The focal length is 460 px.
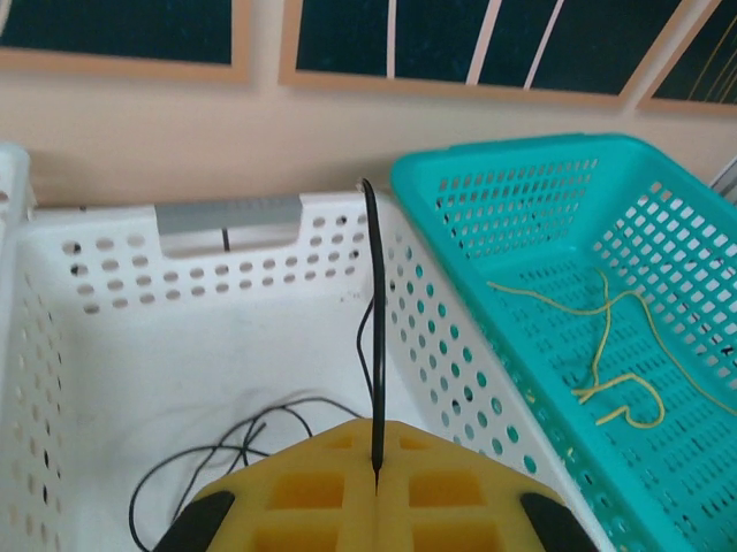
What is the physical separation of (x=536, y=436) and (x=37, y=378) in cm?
22.4

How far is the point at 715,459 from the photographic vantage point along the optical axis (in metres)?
0.31

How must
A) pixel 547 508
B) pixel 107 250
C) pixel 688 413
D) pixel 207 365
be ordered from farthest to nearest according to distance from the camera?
1. pixel 688 413
2. pixel 207 365
3. pixel 107 250
4. pixel 547 508

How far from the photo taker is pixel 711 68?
1.412ft

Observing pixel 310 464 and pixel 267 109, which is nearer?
pixel 310 464

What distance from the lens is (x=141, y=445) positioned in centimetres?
23.6

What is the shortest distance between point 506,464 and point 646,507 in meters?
0.06

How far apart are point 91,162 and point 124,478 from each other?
0.22 meters

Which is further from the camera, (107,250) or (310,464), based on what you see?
(107,250)

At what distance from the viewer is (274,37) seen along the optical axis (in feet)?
0.96

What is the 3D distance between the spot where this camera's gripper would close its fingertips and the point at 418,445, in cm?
1.7

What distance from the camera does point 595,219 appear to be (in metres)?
0.41

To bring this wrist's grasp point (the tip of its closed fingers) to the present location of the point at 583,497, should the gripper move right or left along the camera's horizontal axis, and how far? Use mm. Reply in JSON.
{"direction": "right", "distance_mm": 89}

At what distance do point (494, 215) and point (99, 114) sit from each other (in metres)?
0.29

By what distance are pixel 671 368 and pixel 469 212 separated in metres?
0.21

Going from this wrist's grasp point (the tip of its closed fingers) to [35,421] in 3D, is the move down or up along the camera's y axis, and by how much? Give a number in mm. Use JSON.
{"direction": "down", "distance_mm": 26}

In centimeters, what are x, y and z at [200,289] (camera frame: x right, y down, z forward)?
(-10.2, 0.7, 28.2)

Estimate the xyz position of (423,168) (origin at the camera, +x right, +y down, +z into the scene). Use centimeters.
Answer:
(3.6, -6.9, 28.7)

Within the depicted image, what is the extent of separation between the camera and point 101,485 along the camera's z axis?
22.0cm

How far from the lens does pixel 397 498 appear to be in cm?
6.3

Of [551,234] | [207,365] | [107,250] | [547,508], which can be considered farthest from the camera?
[551,234]

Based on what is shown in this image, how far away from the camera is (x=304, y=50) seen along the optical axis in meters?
0.31

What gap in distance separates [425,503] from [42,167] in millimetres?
352

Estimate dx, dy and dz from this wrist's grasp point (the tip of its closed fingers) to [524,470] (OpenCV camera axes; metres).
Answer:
(0.072, 0.055, 0.115)

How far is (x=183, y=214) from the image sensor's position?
24.1 cm

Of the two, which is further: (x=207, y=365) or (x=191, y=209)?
(x=207, y=365)

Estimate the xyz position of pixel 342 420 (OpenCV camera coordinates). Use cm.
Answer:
(-1.4, 8.4, 27.1)
